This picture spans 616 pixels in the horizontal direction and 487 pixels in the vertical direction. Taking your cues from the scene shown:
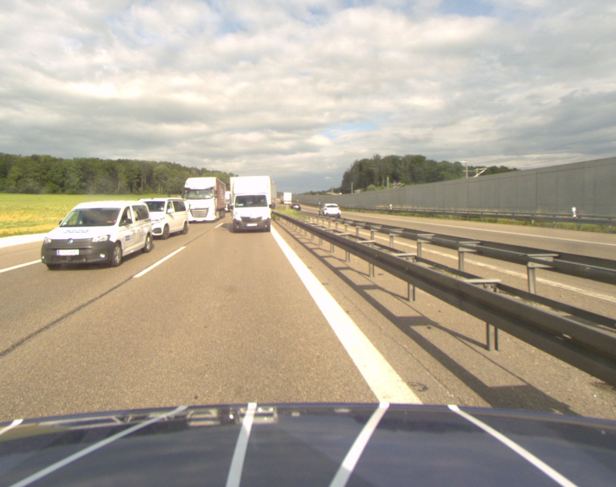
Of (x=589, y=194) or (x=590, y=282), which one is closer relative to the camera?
(x=590, y=282)

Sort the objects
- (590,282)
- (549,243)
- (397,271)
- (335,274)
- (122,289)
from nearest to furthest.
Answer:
(397,271) → (590,282) → (122,289) → (335,274) → (549,243)

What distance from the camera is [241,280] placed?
8.40 meters

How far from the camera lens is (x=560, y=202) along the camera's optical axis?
113 ft

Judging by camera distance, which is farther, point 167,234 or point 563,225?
point 563,225

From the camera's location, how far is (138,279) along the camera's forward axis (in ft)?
28.2

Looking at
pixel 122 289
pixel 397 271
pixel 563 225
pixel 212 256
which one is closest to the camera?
pixel 397 271

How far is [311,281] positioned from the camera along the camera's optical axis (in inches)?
331

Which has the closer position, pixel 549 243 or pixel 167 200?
pixel 549 243

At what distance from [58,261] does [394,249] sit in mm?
10381

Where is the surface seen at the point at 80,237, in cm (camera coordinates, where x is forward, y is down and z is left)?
(892, -13, 566)

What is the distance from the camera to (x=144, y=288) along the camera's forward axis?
7708 millimetres

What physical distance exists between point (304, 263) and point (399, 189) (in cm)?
5496

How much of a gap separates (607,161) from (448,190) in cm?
2054

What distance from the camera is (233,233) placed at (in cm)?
2115

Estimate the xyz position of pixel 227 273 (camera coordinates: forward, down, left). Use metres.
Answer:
(9.33, 0.70, 2.02)

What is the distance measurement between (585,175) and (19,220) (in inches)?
2490

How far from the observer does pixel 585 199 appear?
3234cm

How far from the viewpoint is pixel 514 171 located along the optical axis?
39.3 meters

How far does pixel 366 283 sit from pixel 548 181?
33445 millimetres

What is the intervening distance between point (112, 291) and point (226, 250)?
6231mm

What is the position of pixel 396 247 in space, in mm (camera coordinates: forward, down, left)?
(14953, 82, -3019)

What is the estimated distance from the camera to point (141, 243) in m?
11.6
